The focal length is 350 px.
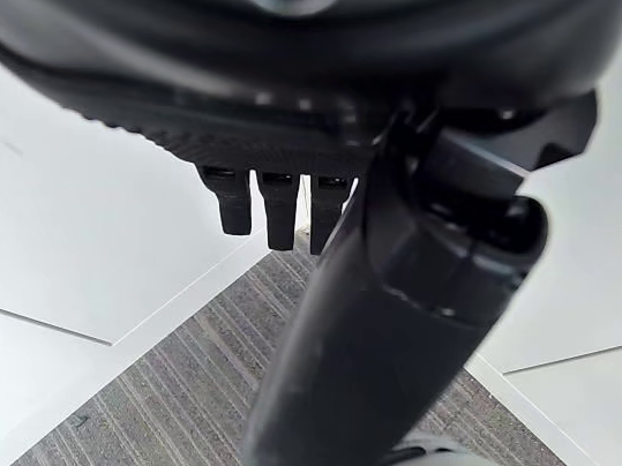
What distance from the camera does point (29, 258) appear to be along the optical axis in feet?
1.415

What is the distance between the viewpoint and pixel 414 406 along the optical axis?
0.205 ft

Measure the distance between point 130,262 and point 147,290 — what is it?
88 mm

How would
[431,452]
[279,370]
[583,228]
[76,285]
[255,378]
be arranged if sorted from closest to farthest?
[279,370], [431,452], [583,228], [76,285], [255,378]

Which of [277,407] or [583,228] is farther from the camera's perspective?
[583,228]

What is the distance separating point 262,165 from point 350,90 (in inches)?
1.51

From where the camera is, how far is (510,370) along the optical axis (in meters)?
0.523

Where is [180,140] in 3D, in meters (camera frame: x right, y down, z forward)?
(-0.024, -0.017, 0.069)

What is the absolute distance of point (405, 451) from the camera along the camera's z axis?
92 mm

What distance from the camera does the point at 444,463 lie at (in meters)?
0.087

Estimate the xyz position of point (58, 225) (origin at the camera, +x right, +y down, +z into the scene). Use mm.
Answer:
(-293, -8, 430)

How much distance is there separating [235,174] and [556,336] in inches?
15.25

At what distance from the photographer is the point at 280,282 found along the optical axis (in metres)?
0.795

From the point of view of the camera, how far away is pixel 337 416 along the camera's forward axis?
0.217 feet

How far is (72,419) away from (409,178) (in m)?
0.879

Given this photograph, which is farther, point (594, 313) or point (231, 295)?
point (231, 295)

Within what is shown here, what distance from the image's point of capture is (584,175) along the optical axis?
19.9 centimetres

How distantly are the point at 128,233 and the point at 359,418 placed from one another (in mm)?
514

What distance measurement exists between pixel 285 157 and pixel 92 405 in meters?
0.831

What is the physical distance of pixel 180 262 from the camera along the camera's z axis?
2.048 feet

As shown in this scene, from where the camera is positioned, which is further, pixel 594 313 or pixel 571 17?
pixel 594 313

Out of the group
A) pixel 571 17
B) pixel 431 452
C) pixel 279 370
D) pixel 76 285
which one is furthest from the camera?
pixel 76 285

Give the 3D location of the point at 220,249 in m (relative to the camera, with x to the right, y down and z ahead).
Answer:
(-0.171, 0.033, 0.681)
